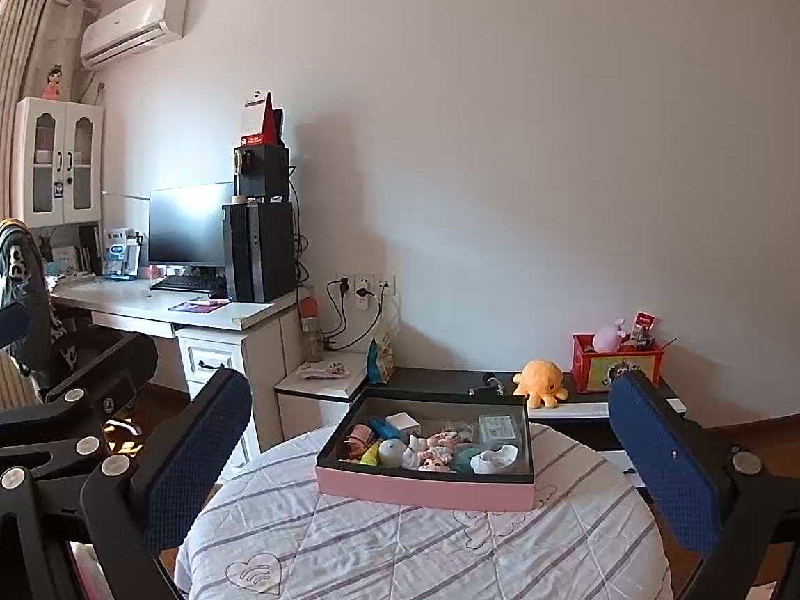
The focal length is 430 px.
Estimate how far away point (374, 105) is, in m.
1.696
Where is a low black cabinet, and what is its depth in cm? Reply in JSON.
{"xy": [429, 380], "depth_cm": 162.4}
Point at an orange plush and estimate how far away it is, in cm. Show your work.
Location: (538, 379)
Edge pixels: (513, 386), (563, 382)
Size in the image = √((563 - 513)² + (386 - 382)²) = 50 px
Real size ≈ 17.4 cm
Depth = focal length · real size / size in the image = 430 · 17.4 / 50 = 149.6 cm
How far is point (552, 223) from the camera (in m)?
1.622
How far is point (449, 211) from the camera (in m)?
1.683
